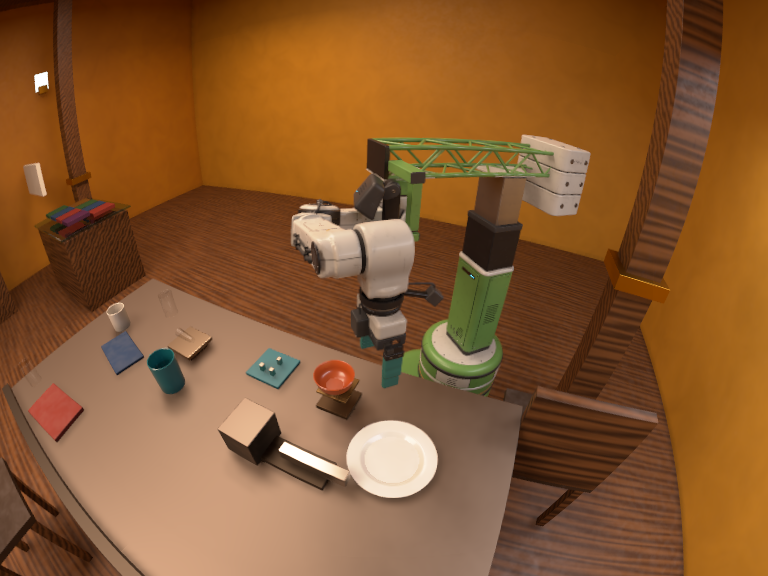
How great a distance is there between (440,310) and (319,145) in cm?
289.4

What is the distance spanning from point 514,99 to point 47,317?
5218 millimetres

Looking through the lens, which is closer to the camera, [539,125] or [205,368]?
[205,368]

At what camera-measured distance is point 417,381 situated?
1.030 m

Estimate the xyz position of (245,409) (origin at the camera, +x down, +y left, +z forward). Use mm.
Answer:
(308, 351, 784)

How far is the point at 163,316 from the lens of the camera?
3.968ft

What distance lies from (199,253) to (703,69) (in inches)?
158.62

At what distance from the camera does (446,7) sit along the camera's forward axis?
276.2cm

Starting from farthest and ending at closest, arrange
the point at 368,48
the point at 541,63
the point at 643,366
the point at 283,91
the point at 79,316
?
the point at 283,91 > the point at 368,48 > the point at 541,63 > the point at 79,316 > the point at 643,366

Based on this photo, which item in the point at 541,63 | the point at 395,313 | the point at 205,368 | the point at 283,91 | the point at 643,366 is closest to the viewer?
the point at 395,313

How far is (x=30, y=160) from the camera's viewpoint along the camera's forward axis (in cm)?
233.2

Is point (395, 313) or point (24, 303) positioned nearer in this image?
point (395, 313)

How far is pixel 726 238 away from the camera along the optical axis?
135.4 centimetres

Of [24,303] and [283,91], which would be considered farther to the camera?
[283,91]

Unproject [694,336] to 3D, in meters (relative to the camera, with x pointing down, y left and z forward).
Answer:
(0.318, -2.038, 1.583)

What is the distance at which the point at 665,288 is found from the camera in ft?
3.526

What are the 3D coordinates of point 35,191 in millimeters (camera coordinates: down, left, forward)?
(-1050, 3791, 2235)

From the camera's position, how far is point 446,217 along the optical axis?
160.43 inches

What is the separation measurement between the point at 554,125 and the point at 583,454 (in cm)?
333.7

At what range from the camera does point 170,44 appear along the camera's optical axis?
3.612m

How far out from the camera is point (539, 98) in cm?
295.0

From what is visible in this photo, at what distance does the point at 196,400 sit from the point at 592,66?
4087mm

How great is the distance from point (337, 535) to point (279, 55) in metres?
4.928
